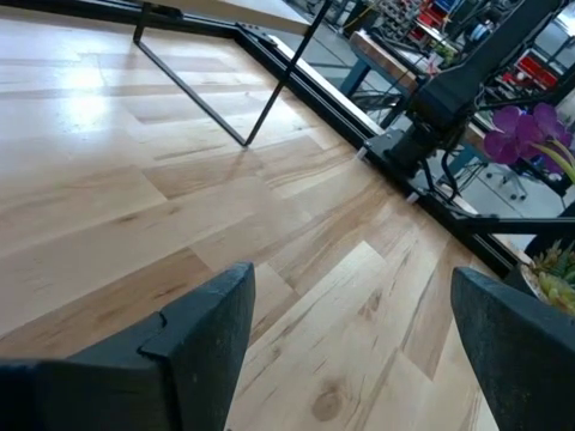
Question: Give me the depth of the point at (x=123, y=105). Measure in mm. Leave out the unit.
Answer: 395

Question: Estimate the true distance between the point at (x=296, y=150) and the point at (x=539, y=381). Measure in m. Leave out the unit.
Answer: 0.477

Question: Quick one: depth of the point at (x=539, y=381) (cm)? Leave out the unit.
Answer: 6.7

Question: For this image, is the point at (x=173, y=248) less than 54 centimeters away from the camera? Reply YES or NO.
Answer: YES

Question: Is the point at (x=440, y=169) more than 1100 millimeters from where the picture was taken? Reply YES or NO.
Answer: NO

